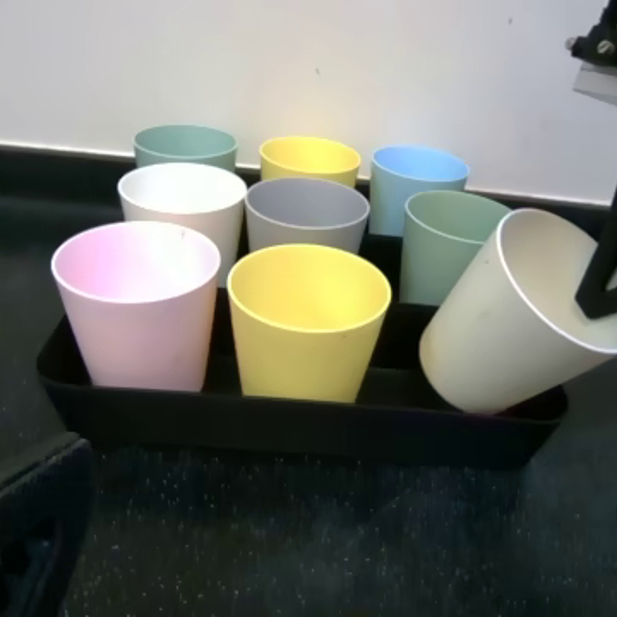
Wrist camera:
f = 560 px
Q: I'm curious how wide the pink cup at x=132, y=268 is.
A: 6.4 cm
